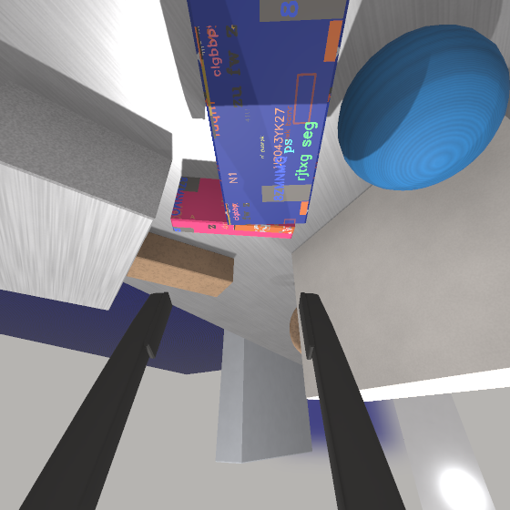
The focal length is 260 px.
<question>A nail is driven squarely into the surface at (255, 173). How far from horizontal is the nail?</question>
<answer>90°.</answer>
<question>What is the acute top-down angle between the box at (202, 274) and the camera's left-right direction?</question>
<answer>30°.</answer>
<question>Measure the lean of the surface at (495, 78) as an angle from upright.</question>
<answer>40°.</answer>
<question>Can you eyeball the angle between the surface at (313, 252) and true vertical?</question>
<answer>0°.</answer>
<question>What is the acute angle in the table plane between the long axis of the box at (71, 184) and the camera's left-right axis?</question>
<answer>56°.</answer>
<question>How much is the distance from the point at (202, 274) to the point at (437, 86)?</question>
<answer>0.180 meters.</answer>
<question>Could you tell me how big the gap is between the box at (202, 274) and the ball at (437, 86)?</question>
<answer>0.138 meters.</answer>
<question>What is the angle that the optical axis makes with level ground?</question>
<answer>34°.</answer>
